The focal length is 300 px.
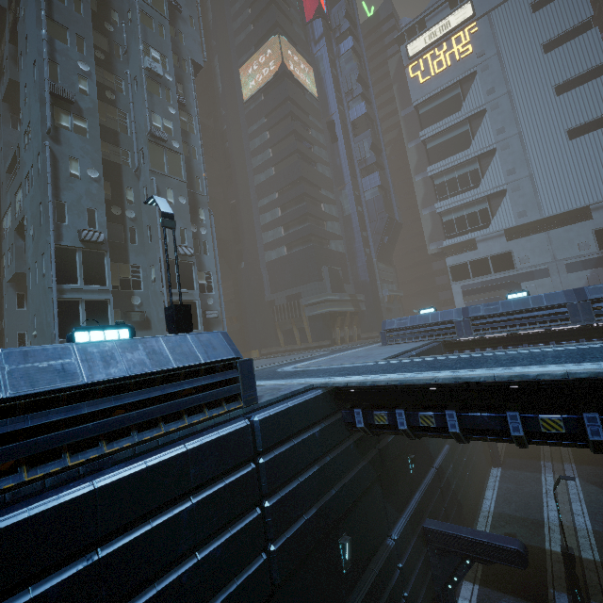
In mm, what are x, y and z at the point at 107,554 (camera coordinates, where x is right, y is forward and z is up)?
(-2832, 4410, -3700)

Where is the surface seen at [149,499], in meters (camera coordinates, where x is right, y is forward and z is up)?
(-2.51, 4.97, -3.27)

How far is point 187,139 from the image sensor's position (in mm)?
27031

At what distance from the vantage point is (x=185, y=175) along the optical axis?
24.1m

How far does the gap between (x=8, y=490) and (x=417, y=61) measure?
63.3 m

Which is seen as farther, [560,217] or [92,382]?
[560,217]

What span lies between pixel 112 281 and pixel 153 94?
1509cm

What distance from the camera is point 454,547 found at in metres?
12.2

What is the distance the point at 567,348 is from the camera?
899cm

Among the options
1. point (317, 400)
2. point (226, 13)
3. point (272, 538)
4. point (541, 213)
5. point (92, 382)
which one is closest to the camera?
point (92, 382)

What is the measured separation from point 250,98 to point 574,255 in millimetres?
49151

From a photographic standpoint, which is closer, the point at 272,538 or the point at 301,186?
the point at 272,538

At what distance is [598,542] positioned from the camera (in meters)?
16.8

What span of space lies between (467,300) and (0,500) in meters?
48.1

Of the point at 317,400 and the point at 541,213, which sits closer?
the point at 317,400

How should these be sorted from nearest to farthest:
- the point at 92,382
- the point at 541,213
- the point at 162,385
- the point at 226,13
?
1. the point at 92,382
2. the point at 162,385
3. the point at 541,213
4. the point at 226,13

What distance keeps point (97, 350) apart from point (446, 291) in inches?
2421

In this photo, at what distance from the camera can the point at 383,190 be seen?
4853 cm

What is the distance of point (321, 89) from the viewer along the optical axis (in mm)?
49438

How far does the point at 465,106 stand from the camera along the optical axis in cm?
4359

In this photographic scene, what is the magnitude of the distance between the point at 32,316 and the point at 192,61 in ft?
91.0

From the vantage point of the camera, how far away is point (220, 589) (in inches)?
226

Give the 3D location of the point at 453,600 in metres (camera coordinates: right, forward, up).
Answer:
(6.25, 12.38, -12.29)
